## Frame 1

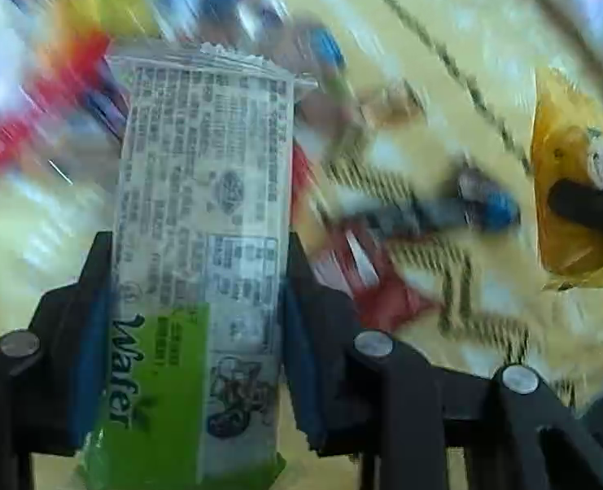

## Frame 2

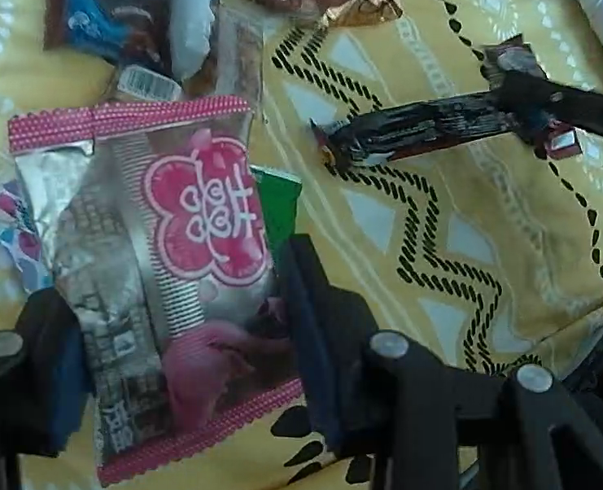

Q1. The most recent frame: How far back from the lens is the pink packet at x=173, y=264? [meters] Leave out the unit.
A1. 0.100

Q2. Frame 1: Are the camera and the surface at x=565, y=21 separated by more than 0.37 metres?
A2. yep

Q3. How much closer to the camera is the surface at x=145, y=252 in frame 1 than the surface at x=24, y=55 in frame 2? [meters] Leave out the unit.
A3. 0.099

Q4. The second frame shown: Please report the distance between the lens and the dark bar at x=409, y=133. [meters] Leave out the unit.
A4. 0.276

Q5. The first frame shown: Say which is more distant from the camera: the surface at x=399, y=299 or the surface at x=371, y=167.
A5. surface at x=371, y=167

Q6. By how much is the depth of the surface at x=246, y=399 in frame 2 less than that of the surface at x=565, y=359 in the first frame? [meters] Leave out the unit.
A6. 0.236

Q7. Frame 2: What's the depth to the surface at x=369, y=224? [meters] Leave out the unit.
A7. 0.266

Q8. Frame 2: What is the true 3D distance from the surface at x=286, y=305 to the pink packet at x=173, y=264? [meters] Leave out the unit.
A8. 0.027

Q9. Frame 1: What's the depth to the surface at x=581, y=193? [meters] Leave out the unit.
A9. 0.220

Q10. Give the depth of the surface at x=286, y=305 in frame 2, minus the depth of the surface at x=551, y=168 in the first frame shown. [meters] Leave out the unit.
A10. -0.130

